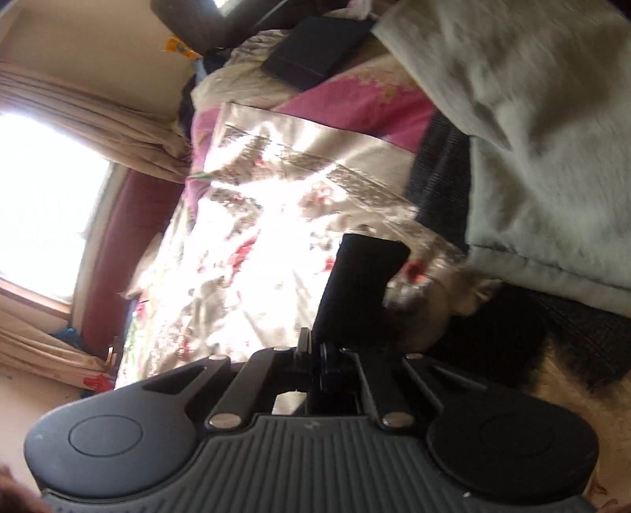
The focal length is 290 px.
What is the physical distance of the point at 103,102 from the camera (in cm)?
135.6

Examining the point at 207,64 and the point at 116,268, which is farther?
the point at 116,268

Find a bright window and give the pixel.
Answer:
(40, 197)

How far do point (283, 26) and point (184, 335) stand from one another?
0.768 m

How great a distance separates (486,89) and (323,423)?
17.0cm

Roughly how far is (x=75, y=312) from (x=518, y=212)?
273.5 cm

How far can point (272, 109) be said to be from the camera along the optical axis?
16.25 inches

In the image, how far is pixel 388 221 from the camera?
0.864 feet

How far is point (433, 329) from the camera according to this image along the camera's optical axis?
0.674ft

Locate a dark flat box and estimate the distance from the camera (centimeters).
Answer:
(312,55), 38.5 centimeters

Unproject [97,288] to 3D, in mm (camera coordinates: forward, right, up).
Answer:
(1797, -1650, -184)

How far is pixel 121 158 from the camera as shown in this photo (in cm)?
155.9

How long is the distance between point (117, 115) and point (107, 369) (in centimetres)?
194.2

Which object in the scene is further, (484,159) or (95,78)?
(95,78)

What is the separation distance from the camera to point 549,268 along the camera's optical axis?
120mm

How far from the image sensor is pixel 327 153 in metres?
0.353

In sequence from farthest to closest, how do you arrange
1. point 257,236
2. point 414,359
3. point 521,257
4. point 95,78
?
point 95,78 → point 257,236 → point 521,257 → point 414,359

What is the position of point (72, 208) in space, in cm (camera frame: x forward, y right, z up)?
(172.7, -191.8, 44.1)

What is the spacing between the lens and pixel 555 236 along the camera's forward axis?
11.5cm
